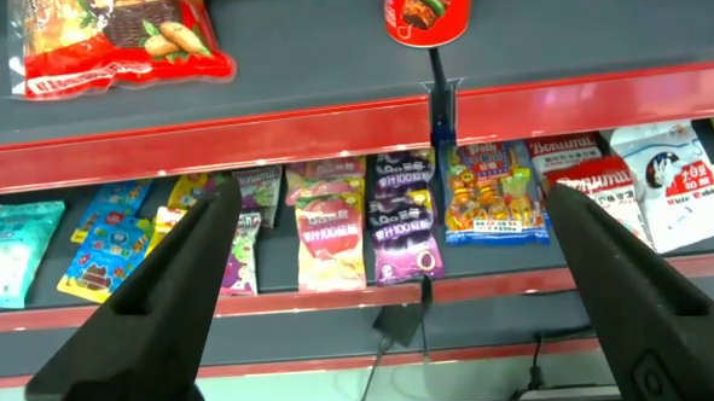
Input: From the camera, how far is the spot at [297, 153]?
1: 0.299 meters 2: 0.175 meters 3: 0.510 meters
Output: 1
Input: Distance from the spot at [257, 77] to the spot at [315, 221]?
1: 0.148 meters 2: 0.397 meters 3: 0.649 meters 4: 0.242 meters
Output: 2
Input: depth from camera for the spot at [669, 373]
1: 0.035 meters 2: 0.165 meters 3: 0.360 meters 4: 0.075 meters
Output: 4
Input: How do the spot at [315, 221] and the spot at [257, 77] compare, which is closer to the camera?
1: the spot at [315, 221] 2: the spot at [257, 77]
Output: 2
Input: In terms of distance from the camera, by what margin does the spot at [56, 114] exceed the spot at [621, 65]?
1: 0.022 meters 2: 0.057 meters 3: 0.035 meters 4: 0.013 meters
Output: 2
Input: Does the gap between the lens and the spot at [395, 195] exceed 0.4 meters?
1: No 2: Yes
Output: 2
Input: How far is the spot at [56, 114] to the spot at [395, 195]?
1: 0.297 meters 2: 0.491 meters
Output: 2
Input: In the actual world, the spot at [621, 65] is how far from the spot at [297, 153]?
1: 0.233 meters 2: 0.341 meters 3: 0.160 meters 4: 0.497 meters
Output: 1
